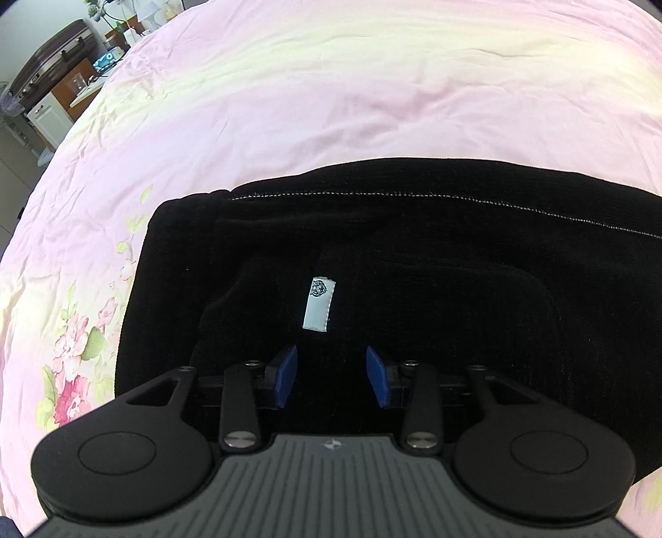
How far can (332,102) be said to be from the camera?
29.3cm

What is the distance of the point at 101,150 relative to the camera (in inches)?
14.65

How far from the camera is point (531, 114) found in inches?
9.43

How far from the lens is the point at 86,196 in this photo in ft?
1.055

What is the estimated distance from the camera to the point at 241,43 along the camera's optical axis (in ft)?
1.328

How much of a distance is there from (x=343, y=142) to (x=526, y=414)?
0.859 feet

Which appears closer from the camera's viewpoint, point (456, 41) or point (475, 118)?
point (475, 118)

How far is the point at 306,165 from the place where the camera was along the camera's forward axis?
0.260 metres

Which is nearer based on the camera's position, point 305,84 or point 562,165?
point 562,165

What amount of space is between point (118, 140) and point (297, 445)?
0.527m

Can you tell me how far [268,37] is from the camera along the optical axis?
1.272 feet

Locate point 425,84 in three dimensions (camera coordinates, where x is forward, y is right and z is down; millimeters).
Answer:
(283, 105, -215)

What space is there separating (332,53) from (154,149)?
0.882 ft

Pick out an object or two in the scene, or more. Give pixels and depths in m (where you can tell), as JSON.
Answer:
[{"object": "pink bed cover", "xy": [331, 91], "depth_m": 0.301}, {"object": "white label", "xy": [317, 304]}]

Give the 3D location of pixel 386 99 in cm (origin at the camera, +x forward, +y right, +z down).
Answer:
(28.2, 5.7, -18.7)

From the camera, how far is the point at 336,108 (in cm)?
28.8

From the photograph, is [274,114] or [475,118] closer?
[475,118]

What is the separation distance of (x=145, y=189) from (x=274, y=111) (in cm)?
17.0
